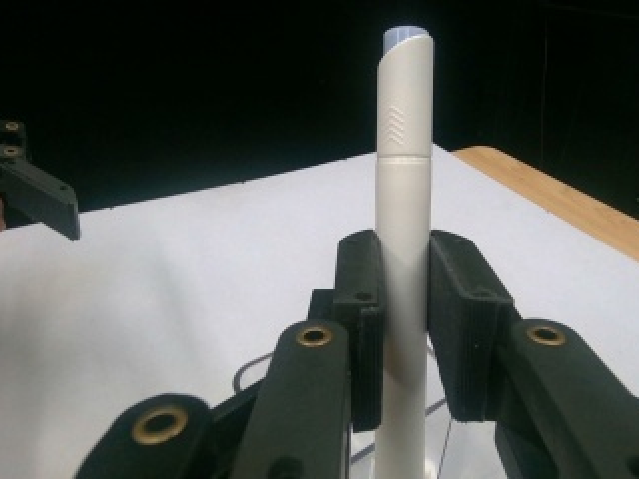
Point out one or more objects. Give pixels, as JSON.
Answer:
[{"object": "pen", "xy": [404, 220]}]

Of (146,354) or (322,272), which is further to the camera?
(322,272)

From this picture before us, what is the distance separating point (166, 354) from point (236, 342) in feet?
0.142

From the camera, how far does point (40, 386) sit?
26.6 cm

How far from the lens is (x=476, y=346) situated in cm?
7.1

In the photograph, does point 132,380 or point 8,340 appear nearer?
point 132,380

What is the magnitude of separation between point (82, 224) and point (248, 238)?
153 mm

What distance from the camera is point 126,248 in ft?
1.242

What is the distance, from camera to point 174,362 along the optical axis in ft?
0.910

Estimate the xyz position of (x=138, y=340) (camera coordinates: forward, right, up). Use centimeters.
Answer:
(29.3, -11.7, -6.6)

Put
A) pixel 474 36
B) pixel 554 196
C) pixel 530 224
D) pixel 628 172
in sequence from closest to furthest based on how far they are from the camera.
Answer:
pixel 530 224 → pixel 554 196 → pixel 474 36 → pixel 628 172

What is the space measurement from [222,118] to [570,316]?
0.517m

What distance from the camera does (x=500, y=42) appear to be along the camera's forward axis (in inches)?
46.35

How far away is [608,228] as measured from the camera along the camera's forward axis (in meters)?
0.411

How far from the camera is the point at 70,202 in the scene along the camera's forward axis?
202 mm

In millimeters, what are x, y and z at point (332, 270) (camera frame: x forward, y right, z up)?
(348, 11, -25)

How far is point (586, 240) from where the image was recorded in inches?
14.49

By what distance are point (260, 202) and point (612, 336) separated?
0.322 meters
